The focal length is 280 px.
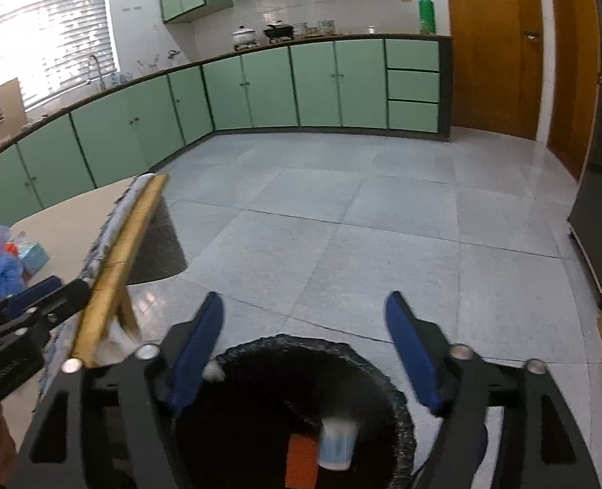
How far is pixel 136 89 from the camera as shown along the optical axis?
159.0 centimetres

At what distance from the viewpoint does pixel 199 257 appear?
1.073 m

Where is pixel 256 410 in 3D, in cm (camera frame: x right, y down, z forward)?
(-8.0, 29.8, 43.9)

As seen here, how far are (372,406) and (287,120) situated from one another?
2175 millimetres

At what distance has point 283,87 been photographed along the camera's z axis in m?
1.948

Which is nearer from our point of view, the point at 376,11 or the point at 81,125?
the point at 81,125

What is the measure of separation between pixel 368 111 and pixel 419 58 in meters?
0.550

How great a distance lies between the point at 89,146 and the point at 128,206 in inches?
63.39

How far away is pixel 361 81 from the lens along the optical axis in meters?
1.687

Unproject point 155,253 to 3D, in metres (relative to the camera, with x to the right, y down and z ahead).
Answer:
(-0.343, 0.026, 0.602)

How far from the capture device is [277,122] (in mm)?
2173

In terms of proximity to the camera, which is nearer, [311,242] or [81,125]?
[311,242]

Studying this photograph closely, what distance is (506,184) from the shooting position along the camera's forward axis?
46.94 inches

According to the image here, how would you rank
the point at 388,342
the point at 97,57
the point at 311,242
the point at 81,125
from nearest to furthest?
the point at 388,342
the point at 311,242
the point at 81,125
the point at 97,57

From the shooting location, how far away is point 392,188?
1.285m

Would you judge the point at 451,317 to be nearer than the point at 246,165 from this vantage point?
Yes

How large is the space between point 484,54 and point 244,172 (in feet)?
6.965

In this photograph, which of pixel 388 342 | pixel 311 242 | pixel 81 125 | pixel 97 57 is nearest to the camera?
pixel 388 342

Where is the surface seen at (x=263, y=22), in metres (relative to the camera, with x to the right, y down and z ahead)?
(-0.365, -2.083, 2.043)

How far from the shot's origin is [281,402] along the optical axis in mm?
442

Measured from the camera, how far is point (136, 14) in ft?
5.373

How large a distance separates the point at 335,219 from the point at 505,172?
3.640 ft

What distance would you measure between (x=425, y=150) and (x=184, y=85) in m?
1.992
